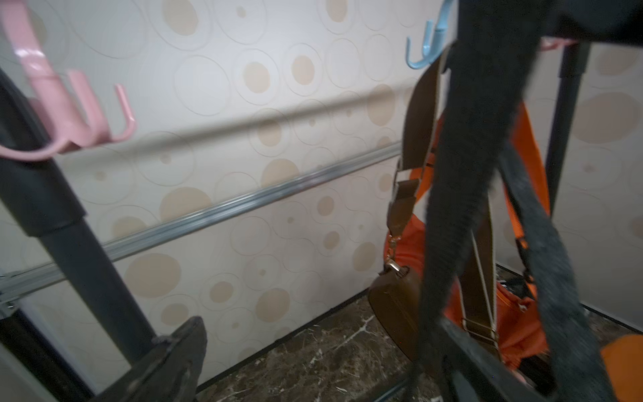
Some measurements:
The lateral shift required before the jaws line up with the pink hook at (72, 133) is 12.9 cm to the left.
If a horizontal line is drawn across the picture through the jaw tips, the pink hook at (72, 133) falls above it.
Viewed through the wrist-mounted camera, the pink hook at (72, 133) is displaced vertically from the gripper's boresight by 6.5 cm up.
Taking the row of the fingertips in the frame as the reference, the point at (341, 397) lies below it.
